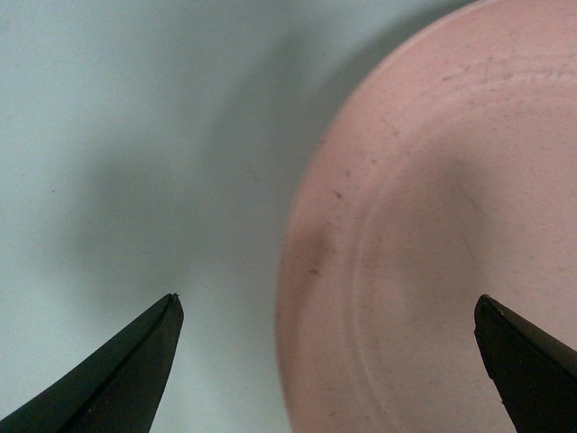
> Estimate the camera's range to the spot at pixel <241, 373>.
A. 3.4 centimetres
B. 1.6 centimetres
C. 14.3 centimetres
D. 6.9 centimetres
C.
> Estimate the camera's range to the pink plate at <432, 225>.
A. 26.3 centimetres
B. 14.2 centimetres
B.
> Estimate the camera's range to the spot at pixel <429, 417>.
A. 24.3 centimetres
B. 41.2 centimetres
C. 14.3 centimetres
C.
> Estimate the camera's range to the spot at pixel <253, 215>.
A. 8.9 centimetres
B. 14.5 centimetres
B.
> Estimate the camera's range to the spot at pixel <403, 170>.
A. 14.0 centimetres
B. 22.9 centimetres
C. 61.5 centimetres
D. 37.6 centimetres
A.
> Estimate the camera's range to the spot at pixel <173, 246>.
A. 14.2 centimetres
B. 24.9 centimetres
A.
